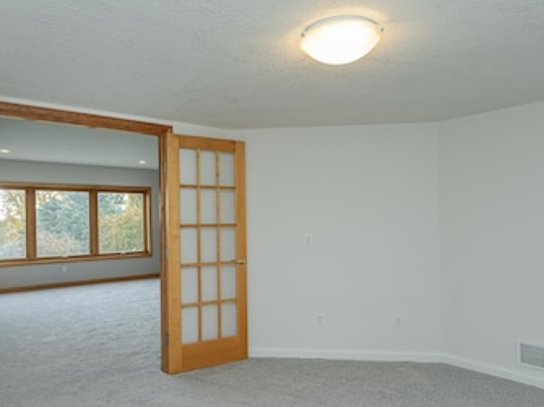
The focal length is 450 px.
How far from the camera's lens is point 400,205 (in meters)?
4.27

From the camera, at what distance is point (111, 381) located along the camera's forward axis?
362 centimetres

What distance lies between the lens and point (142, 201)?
10314mm

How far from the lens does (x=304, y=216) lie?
4375mm

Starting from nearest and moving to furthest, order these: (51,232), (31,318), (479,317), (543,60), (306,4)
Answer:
(306,4) < (543,60) < (479,317) < (31,318) < (51,232)

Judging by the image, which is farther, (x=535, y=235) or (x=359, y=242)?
(x=359, y=242)

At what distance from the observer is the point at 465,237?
404 centimetres

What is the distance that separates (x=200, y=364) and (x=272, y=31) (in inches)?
116

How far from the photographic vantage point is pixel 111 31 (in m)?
2.10

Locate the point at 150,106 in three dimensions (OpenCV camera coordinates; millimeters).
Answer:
(-939, -742, 3465)

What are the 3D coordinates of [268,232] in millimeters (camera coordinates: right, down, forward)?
(-37, 291, 4388)

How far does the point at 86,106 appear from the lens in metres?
3.43

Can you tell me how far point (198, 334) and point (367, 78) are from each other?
8.58ft

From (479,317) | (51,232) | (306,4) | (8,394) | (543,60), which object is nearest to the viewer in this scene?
(306,4)

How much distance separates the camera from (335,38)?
2.04 meters

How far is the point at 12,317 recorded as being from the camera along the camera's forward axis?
6.13 metres

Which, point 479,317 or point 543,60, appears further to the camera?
point 479,317

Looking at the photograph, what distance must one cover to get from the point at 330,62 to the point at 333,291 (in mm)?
2624

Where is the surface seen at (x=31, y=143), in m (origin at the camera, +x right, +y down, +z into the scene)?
(-3.48, -0.86, 6.44)

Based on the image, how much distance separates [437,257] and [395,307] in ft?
1.99

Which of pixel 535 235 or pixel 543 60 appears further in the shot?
pixel 535 235

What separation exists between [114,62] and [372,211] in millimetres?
2695

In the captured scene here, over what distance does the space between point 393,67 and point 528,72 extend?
2.87 ft
